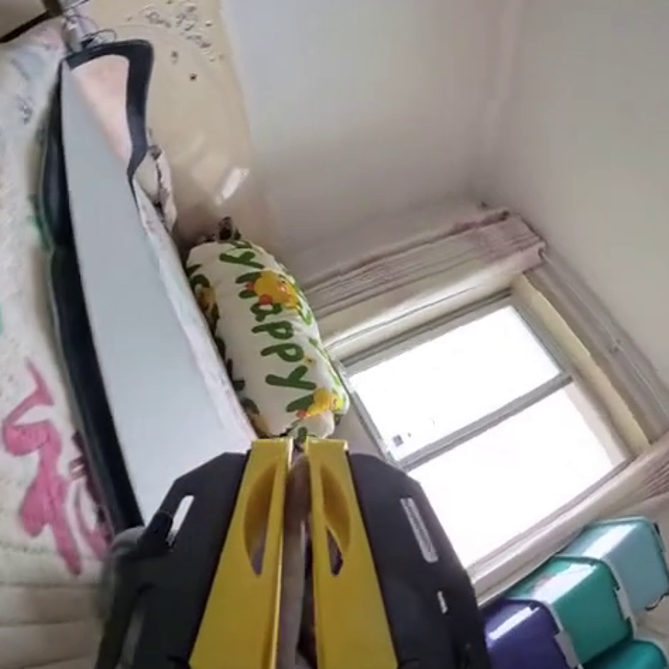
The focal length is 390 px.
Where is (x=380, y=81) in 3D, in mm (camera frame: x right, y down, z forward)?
(348, -1856, 2629)

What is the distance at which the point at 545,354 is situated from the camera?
3165 millimetres

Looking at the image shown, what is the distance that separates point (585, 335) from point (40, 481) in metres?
3.627

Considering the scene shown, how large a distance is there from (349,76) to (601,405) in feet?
10.188

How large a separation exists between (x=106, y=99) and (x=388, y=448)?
99.70 inches

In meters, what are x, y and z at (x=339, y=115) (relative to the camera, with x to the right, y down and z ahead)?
(0.055, -1.585, 2.683)

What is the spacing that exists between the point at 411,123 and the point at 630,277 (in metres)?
2.087

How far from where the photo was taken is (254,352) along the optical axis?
1982 mm

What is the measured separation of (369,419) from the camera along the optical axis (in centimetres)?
268.7

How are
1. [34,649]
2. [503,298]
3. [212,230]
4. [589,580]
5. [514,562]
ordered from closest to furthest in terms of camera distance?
[34,649]
[589,580]
[514,562]
[212,230]
[503,298]

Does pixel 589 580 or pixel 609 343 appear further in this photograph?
pixel 609 343

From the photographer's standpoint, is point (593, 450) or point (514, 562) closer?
point (514, 562)

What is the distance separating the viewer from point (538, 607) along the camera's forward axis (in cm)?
137.3

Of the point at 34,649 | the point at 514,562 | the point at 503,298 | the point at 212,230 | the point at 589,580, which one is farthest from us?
the point at 503,298

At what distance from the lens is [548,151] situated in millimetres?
3046

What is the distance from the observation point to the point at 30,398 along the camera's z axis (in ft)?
0.691

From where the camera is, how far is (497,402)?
292.3 cm

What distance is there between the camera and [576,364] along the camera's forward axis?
10.031ft

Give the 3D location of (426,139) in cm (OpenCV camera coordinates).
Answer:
(78.0, -167.6, 318.3)

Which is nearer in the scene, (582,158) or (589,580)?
(589,580)

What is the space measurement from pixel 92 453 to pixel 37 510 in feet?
0.270

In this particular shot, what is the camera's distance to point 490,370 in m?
3.084

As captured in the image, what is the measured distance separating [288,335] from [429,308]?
57.95 inches
